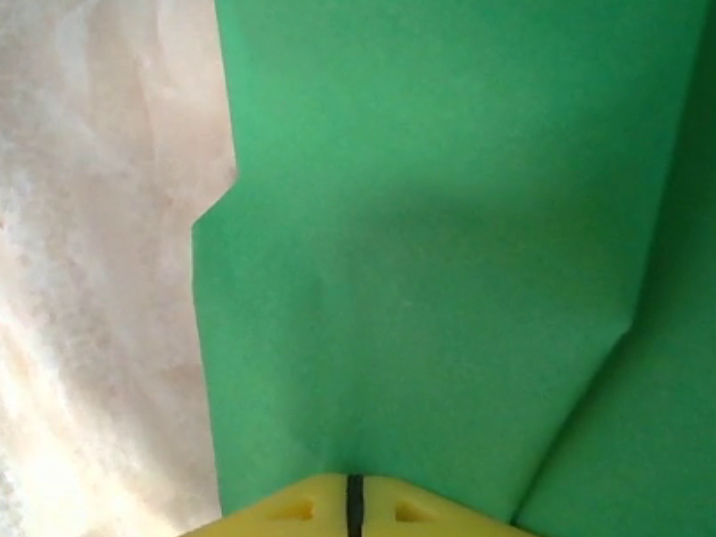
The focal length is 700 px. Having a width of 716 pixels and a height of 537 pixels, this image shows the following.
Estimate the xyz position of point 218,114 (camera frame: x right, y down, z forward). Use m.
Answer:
(-0.019, -0.021, 0.096)

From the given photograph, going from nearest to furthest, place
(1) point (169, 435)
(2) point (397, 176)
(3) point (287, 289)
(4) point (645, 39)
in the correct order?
(4) point (645, 39) < (2) point (397, 176) < (3) point (287, 289) < (1) point (169, 435)

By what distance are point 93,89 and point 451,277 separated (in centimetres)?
8.1

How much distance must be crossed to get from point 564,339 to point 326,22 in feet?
0.136

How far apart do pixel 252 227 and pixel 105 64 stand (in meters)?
0.045

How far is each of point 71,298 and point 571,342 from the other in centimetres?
12.8

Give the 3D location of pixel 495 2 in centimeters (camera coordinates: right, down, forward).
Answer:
(1.2, -2.3, 6.0)

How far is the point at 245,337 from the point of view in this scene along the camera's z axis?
10.6 centimetres

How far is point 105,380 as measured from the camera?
0.159 meters

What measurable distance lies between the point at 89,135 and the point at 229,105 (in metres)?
0.047

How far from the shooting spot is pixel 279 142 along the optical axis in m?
0.087

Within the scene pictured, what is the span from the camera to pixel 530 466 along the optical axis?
0.238 feet

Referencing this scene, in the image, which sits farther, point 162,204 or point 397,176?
point 162,204

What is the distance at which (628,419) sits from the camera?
0.062 m

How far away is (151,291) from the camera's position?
12.8 cm

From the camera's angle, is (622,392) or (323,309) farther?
(323,309)

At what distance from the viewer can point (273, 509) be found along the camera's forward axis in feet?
0.263

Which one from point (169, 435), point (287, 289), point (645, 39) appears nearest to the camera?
point (645, 39)

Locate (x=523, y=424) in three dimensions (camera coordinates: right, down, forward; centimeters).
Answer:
(1.7, 1.6, 7.2)

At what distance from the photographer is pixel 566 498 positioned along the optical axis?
7.0 cm

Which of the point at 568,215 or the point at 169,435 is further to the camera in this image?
the point at 169,435

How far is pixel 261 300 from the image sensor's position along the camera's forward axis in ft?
0.327
